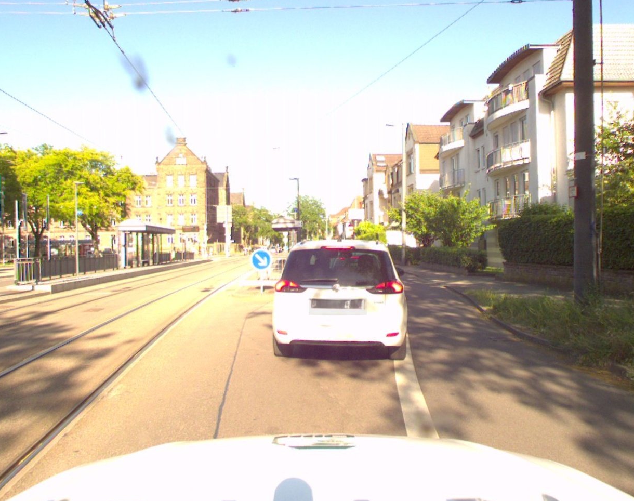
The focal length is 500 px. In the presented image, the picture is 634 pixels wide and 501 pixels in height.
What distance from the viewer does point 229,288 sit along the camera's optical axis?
1839cm

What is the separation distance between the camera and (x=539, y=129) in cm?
2482

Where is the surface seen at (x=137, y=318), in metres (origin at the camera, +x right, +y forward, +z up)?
(-3.91, 10.90, -1.46)

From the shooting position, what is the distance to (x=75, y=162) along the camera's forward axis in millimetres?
52060

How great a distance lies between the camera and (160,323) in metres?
10.2

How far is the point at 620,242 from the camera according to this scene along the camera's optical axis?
12.4 metres

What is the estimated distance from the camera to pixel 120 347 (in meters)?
7.80

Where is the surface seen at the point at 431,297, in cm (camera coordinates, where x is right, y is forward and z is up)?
(336, 1500, -135)

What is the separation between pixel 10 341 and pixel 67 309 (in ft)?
15.3

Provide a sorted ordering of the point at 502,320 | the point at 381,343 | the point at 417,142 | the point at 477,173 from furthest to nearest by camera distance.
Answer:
1. the point at 417,142
2. the point at 477,173
3. the point at 502,320
4. the point at 381,343

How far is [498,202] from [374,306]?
23360 millimetres

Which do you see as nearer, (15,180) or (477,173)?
(477,173)

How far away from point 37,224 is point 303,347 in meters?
63.6

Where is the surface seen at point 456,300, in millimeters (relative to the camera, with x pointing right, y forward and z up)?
(3879, 14170, -1366)

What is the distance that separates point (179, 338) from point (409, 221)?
2811 centimetres

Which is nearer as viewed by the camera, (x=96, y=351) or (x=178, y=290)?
(x=96, y=351)

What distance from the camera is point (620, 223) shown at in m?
12.4

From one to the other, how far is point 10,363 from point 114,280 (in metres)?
17.9

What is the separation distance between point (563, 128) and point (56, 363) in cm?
2386

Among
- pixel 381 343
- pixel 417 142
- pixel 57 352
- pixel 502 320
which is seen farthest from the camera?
pixel 417 142

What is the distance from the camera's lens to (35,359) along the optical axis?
720cm

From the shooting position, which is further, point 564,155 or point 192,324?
point 564,155

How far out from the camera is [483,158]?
33.4 m
